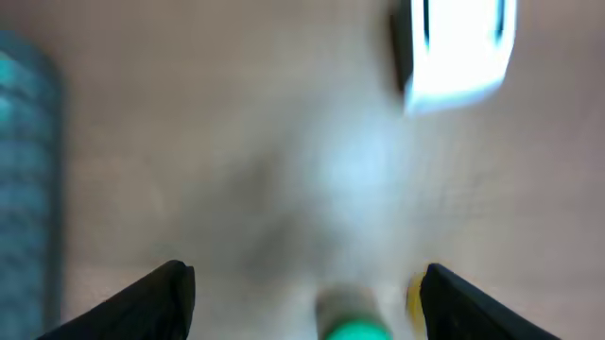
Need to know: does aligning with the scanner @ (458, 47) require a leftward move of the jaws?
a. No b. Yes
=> a. No
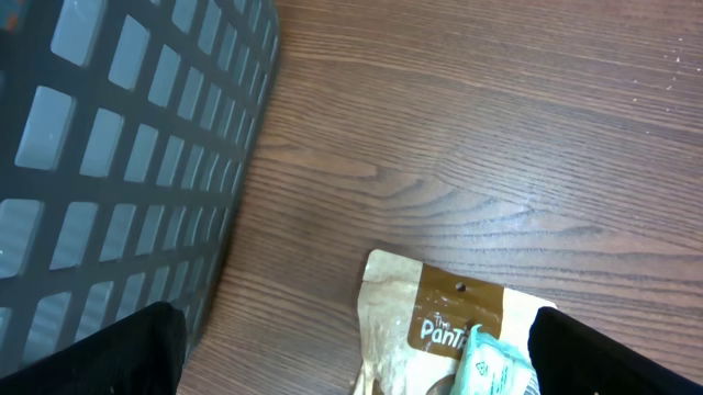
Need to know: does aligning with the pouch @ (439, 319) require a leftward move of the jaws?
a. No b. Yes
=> a. No
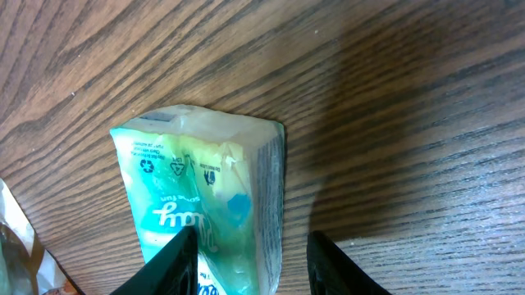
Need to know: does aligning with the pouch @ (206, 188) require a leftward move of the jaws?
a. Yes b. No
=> a. Yes
